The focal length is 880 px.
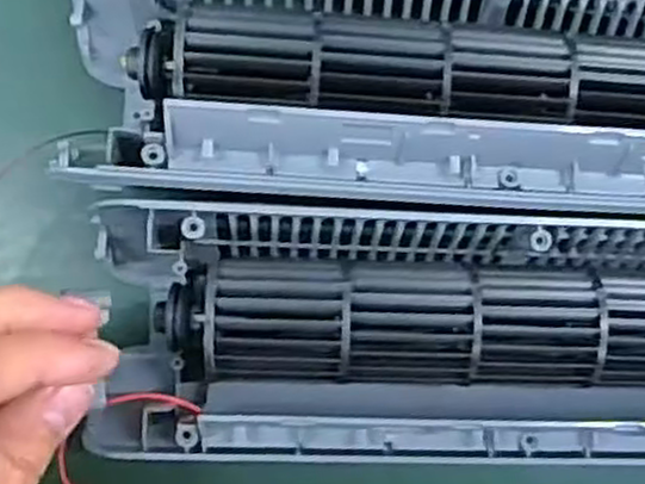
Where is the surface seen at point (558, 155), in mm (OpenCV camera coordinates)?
(79, -29, 289)

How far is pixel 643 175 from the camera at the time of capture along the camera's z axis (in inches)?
11.66

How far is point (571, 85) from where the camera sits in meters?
0.299

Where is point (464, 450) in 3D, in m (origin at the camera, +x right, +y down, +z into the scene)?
(0.049, 0.071, 0.297)

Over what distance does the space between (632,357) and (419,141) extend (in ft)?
0.353

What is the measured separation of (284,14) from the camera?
11.76 inches

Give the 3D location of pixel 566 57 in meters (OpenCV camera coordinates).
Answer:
(0.084, -0.063, 0.301)

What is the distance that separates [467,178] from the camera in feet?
0.958

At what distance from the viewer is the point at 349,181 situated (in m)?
0.294

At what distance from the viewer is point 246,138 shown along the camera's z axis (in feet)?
0.933

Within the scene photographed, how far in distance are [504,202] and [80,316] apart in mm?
141

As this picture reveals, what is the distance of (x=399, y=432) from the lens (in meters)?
0.300

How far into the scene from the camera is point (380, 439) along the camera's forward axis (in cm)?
29.8

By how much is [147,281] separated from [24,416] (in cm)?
8.7

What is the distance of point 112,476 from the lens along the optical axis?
13.65 inches
